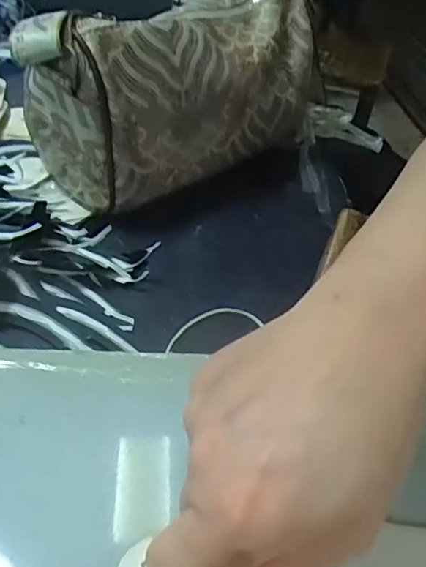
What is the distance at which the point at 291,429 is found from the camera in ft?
0.55

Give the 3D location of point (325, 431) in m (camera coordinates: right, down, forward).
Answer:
(0.034, 0.045, 0.166)

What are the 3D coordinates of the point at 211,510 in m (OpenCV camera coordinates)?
(0.000, 0.068, 0.164)

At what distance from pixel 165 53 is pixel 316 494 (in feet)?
1.02

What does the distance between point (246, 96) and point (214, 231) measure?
10.8cm

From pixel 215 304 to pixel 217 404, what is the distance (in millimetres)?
177

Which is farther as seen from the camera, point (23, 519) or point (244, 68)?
point (244, 68)

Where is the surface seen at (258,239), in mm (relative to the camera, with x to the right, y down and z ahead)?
(35, -34, 423)

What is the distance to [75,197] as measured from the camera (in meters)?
0.43

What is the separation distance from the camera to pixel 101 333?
33.0 centimetres

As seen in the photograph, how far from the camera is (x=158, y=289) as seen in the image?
1.230 feet

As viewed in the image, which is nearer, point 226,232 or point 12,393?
point 12,393

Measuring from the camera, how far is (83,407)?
0.895 feet

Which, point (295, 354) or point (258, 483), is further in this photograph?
point (295, 354)

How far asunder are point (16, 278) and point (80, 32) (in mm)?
161

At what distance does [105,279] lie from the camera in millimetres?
366

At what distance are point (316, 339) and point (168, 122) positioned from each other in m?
0.25

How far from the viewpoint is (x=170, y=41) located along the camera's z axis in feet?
1.22

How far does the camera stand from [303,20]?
453mm

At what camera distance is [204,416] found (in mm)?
185

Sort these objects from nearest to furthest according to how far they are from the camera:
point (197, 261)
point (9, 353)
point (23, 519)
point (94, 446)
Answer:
point (23, 519) < point (94, 446) < point (9, 353) < point (197, 261)

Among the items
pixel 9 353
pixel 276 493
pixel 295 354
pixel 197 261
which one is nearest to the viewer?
pixel 276 493
